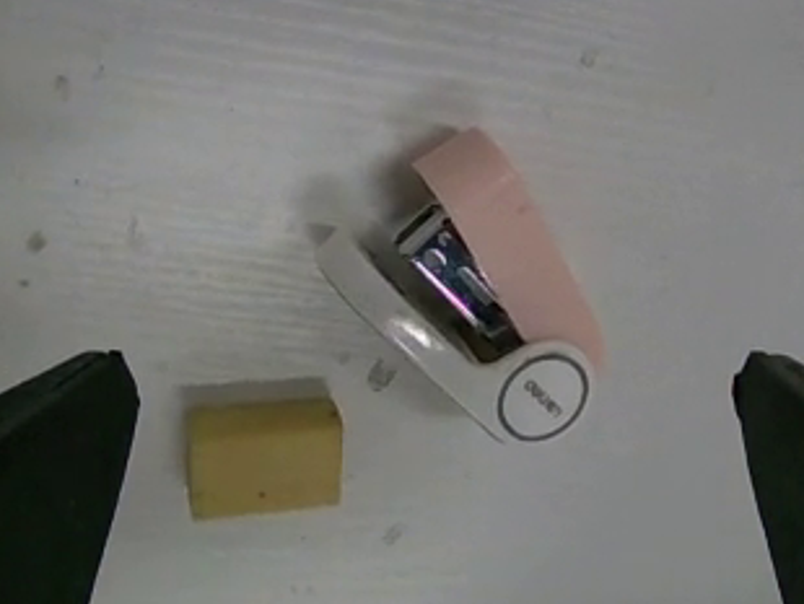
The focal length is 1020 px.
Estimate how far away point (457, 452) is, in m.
0.24
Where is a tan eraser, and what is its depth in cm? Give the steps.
Location: (263, 449)
Edge pixels: (185, 463), (340, 452)
Size in pixels = √((340 − 185)² + (463 − 452)²) = 155 px
True size ≈ 3.2 cm
Distance = focal length × true size ÷ size in pixels = 1020 × 3.2 ÷ 155 = 21.1 cm
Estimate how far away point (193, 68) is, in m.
0.19
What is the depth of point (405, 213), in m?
0.21
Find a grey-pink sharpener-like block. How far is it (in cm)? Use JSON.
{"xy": [481, 304], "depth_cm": 20.7}
